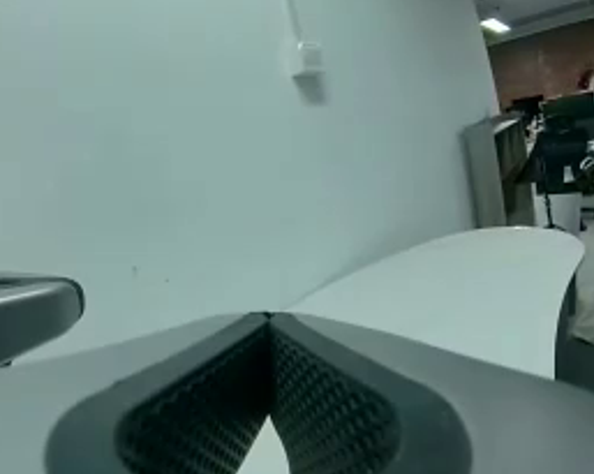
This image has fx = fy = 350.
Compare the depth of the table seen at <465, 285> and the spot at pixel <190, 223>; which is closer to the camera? The spot at pixel <190, 223>
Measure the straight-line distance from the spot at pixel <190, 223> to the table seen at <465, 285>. 613 mm
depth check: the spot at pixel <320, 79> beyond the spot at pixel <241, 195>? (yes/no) Yes
